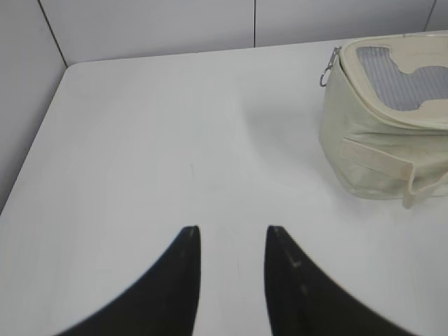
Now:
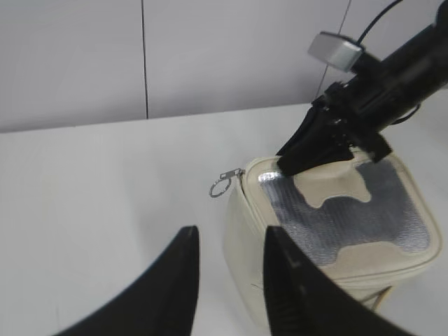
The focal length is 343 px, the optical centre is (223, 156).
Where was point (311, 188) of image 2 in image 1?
[405, 59]
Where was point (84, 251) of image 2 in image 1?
[204, 130]
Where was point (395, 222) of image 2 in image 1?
out of view
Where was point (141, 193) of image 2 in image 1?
[248, 97]
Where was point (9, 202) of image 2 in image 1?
[150, 98]
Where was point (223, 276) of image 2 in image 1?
[316, 155]
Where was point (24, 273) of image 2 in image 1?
[162, 139]
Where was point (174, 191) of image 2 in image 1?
[276, 97]
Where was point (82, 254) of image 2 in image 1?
[203, 132]
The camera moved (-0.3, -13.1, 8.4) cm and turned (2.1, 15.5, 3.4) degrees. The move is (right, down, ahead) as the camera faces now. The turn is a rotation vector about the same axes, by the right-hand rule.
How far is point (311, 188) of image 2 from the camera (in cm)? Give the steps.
In image 1: (405, 59)
Lens distortion: small
Without the rotation = (405, 59) rotated by (-2.1, -15.5, -3.4) degrees = (293, 74)
Shift in y = 74 - 188 = -114 px
Pixels from centre = 74 - 156 = -82 px
Depth = (focal length × move down - pixels from centre × move ahead) / shift = (343 × (-13.1) - (-82) × 8.4) / (-114) = (-4493.3 - (-688.8)) / (-114) = -3804.5 / (-114) = 33.4 cm
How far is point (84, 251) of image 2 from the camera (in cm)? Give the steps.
In image 1: (204, 130)
Lens distortion: small
Without the rotation = (204, 130) rotated by (-2.1, -15.5, -3.4) degrees = (106, 146)
Shift in y = 146 - 251 = -105 px
Pixels from centre = 146 - 156 = -10 px
Depth = (focal length × move down - pixels from centre × move ahead) / shift = (343 × (-13.1) - (-10) × 8.4) / (-105) = (-4493.3 - (-84)) / (-105) = -4409.3 / (-105) = 42.0 cm
